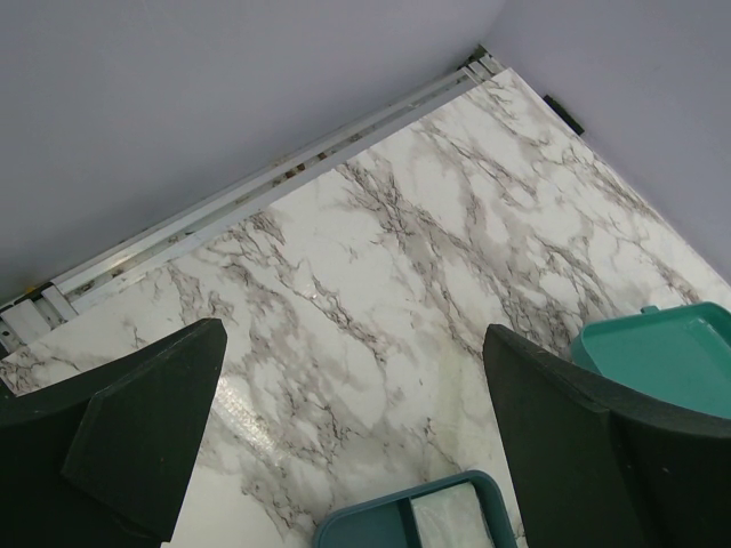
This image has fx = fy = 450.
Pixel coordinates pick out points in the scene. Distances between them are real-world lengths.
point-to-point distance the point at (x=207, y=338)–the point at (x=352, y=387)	26.0 cm
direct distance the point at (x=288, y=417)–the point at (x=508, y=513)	20.9 cm
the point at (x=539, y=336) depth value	47.4 cm
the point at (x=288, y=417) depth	35.4 cm
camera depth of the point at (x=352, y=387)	38.2 cm
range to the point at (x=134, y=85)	28.5 cm
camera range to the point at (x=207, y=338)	13.5 cm
